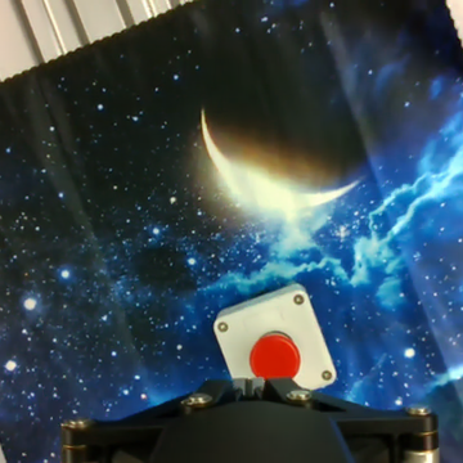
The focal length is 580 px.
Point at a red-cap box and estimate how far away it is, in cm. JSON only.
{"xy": [274, 337], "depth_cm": 39.2}
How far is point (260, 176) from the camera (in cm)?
47.3
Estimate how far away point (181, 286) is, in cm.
48.0
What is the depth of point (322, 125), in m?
0.469
